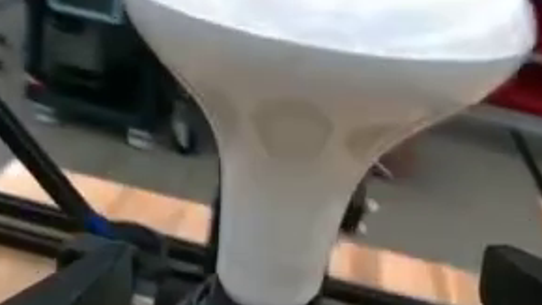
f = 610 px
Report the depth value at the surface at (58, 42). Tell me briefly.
Maybe 2.49 meters.
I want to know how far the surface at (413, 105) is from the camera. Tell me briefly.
Roughly 0.12 meters.
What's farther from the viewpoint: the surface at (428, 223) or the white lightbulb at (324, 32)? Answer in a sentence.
My answer is the surface at (428, 223).
